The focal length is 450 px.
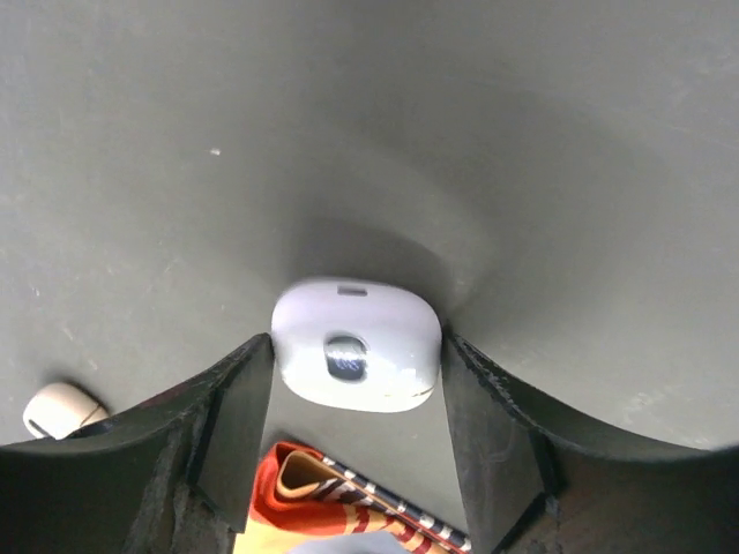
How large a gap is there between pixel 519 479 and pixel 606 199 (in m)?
0.071

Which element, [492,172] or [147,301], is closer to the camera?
[492,172]

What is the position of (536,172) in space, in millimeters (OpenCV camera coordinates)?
(41, -26, 110)

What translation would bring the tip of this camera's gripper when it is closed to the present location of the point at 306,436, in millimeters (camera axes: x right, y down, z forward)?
(-26, 54, 64)

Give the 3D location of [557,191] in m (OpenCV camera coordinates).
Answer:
(0.046, -0.022, 0.111)

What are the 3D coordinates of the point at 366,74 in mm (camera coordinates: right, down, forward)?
(-1, -50, 109)

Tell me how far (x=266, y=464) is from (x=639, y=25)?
0.677ft

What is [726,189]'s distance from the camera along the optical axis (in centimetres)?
9.9

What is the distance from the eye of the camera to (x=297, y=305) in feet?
0.451

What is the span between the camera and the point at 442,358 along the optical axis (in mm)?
141

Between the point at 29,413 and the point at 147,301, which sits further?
the point at 29,413

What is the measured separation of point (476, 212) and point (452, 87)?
1.29 inches

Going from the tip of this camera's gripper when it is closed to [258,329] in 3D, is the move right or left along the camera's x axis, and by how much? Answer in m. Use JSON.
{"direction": "left", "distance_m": 0.040}

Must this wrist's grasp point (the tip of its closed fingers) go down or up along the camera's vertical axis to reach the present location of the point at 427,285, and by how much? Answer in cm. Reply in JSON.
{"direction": "up", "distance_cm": 1.9}

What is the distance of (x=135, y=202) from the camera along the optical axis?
0.525ft

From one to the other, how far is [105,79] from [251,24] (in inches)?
2.15

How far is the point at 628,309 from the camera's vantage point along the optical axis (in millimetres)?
123

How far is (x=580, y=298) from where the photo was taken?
0.413 feet

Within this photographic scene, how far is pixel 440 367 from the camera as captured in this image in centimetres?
15.8

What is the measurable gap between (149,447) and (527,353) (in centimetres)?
11.4

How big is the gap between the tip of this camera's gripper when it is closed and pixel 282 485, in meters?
0.096

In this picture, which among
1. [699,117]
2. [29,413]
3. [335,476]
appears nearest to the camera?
[699,117]

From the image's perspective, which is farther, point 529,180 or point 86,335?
point 86,335

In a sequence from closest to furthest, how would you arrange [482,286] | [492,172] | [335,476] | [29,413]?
[492,172] < [482,286] < [335,476] < [29,413]

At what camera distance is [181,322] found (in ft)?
0.632

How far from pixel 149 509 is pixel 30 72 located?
0.148 m

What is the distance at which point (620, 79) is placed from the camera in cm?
9.3
